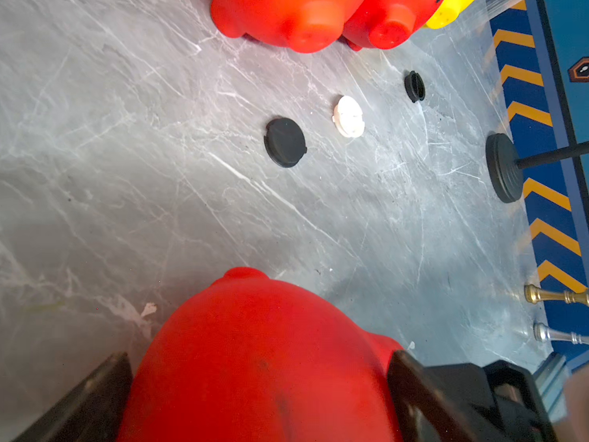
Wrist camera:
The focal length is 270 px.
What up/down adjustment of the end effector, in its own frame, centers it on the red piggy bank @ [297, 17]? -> Up 11.4 centimetres.
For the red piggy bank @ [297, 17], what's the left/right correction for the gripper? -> Right 2.0 centimetres.
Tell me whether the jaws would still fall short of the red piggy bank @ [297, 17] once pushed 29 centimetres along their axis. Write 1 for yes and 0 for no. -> 0
